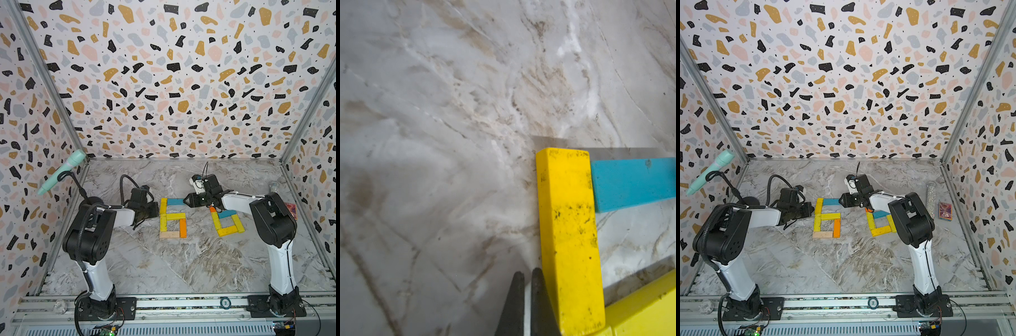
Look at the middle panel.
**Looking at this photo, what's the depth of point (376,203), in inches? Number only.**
3.3

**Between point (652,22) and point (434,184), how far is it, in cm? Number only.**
25.3

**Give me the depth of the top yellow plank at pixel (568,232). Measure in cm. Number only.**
9.6

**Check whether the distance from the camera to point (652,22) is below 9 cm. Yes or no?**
No.

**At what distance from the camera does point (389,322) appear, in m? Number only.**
0.077

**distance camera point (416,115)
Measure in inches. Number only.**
3.7

